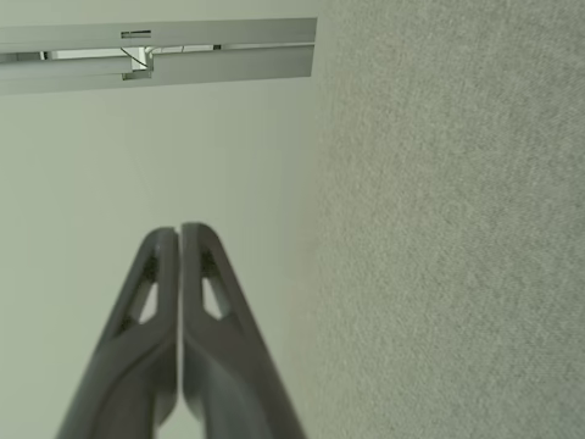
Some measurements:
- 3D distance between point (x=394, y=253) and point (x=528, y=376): 98 mm
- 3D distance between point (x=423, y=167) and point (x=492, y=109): 54 mm
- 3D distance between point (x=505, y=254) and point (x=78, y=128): 619 mm
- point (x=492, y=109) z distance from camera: 230 mm
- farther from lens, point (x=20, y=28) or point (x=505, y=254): Point (x=20, y=28)
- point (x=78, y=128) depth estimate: 731 mm
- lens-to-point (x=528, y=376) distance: 224 mm
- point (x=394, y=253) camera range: 311 mm
